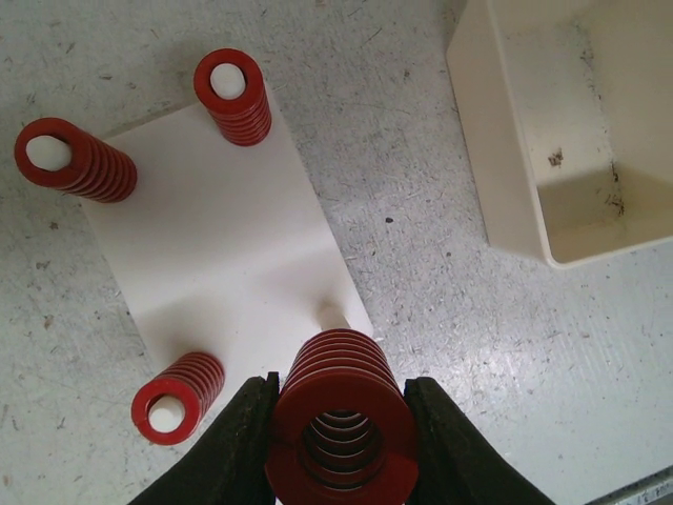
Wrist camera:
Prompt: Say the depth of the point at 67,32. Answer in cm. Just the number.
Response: 23.2

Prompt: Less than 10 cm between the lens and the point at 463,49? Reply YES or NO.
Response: NO

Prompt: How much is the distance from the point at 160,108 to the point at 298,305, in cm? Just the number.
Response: 14.0

